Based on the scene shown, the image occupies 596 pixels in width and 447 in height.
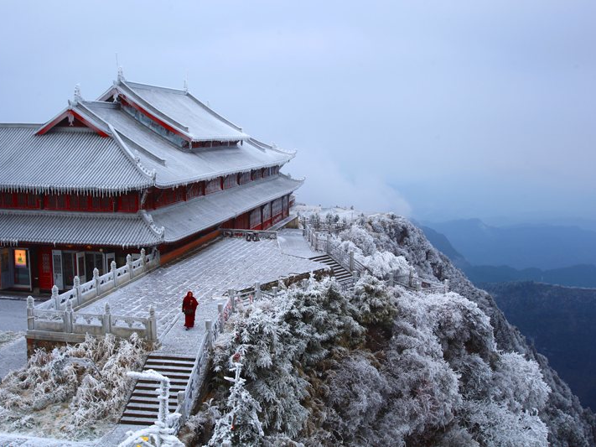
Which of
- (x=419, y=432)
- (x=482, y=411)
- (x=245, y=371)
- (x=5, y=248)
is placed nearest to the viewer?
(x=245, y=371)

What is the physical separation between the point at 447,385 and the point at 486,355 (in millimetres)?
5541

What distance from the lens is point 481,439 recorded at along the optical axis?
20.9 meters

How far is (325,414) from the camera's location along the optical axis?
50.4 ft

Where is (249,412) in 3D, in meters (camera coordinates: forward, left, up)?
(12.49, 1.13, -4.40)

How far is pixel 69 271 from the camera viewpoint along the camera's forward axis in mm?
25186

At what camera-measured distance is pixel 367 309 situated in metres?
20.2

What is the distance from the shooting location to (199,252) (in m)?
28.9

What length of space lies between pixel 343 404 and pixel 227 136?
87.0ft

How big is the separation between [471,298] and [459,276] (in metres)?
7.47

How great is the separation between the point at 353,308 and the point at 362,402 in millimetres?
4282

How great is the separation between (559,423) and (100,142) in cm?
3332

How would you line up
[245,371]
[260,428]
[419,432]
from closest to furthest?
[260,428]
[245,371]
[419,432]

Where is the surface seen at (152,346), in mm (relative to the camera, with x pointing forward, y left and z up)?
(15476, 4198, -3551)

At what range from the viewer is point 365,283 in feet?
69.8

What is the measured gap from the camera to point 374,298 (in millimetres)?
20863

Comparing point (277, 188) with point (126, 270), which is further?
point (277, 188)

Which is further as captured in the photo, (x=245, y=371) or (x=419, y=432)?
(x=419, y=432)

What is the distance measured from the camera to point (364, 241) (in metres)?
40.3

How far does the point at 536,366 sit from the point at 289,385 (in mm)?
17059

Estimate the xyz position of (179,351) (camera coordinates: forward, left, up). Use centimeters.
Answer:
(1538, 338, -368)

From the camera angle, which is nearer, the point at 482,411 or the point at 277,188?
the point at 482,411

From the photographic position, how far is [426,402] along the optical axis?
58.9 ft
